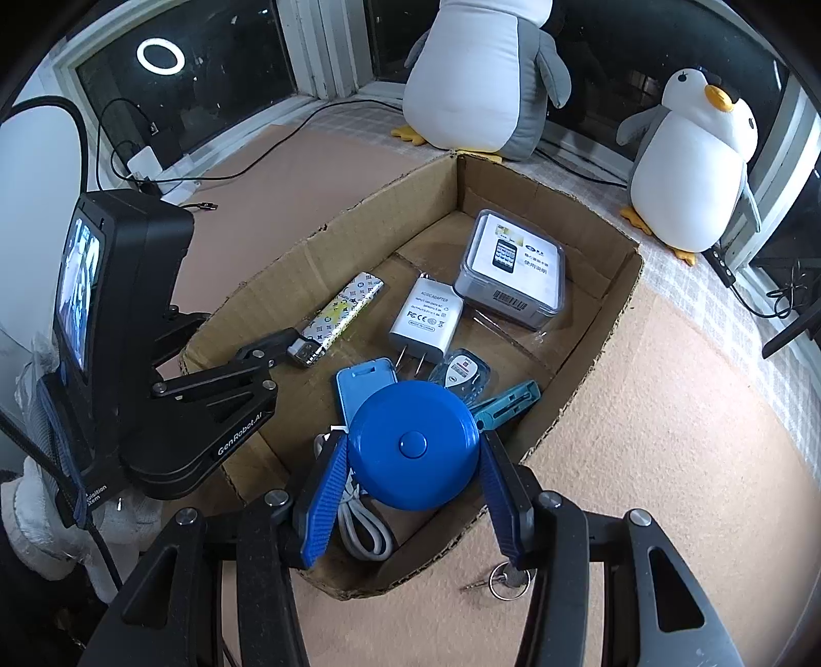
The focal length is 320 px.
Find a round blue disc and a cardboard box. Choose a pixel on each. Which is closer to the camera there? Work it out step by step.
Round blue disc: pixel (411, 438), depth ≈ 11.0 cm
Cardboard box: pixel (411, 228), depth ≈ 24.3 cm
Comparison: 11.0 < 24.3
Closer to the camera: round blue disc
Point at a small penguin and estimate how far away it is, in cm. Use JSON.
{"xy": [483, 86], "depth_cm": 23.4}
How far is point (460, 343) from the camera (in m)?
0.208
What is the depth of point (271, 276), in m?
0.179
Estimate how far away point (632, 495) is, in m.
0.159
